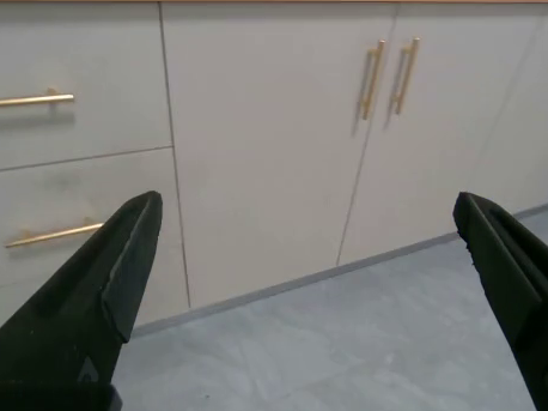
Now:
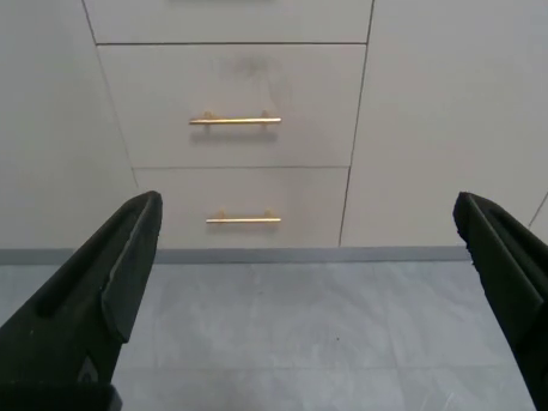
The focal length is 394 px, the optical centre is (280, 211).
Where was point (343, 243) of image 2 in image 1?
[193, 305]
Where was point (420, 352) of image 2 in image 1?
[279, 382]
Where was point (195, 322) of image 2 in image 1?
out of view
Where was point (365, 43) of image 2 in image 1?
[171, 146]
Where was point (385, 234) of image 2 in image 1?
[229, 286]
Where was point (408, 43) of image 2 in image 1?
[209, 140]
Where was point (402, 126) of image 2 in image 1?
[221, 201]
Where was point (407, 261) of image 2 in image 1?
[254, 301]
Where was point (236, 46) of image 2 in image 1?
[42, 168]
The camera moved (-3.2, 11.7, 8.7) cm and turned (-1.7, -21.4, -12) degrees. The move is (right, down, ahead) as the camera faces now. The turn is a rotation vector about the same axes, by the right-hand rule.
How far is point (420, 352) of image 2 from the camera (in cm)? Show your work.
In image 1: (279, 382)
Lens distortion: small
Without the rotation = (279, 382) rotated by (1.7, 21.4, 12) degrees = (394, 389)
Shift in y = 389 - 352 = 37 px
Pixels from centre = 389 - 211 = 178 px
Depth = (focal length · move down - pixels from centre · move ahead) / shift = (394 · 11.7 - 178 · 8.7) / 37 = (4609.8 - 1548.6) / 37 = 3061.2 / 37 = 82.7 cm
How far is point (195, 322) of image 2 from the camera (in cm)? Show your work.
In image 1: out of view, so can't triangulate
Depth by eye ≈ 87.5 cm
